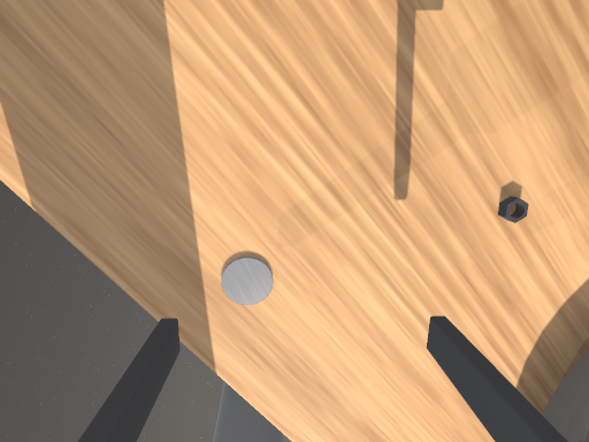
Of the two, the nut near (518,212) and point (120,30), the farther is the nut near (518,212).
From the lens, point (230,229) is about 0.14m away.
Along the camera's viewing axis, the coin near (246,280) is 0.14m out.
